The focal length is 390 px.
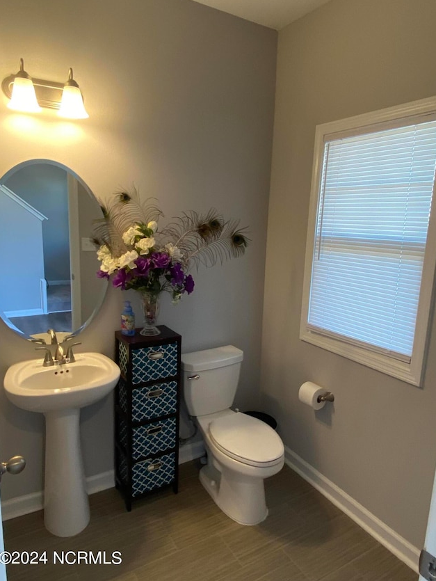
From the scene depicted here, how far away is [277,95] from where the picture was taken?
8.30ft

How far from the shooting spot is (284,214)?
2542 mm

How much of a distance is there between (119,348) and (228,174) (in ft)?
4.07

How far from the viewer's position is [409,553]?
189cm

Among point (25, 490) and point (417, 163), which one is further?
point (25, 490)

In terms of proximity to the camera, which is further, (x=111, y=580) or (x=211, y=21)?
(x=211, y=21)

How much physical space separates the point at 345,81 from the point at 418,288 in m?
1.15

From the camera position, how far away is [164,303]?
2353 millimetres

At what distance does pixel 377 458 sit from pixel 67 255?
1.91 m

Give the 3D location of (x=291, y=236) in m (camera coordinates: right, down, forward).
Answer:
(0.46, -0.34, 2.50)

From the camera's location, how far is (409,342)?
184 centimetres

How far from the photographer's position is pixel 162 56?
6.98 ft

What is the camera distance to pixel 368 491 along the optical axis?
2.09m

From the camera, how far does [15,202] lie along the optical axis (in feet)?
6.22

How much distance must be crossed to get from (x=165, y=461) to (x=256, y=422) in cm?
56

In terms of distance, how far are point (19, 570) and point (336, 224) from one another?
7.53 feet

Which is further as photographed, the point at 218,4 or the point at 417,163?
the point at 218,4

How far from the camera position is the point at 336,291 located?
221 cm

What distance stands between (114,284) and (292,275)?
1123 mm

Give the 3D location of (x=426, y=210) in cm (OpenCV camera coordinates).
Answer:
(92, -35, 173)

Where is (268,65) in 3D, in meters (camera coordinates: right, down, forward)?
(0.32, -1.42, 2.48)
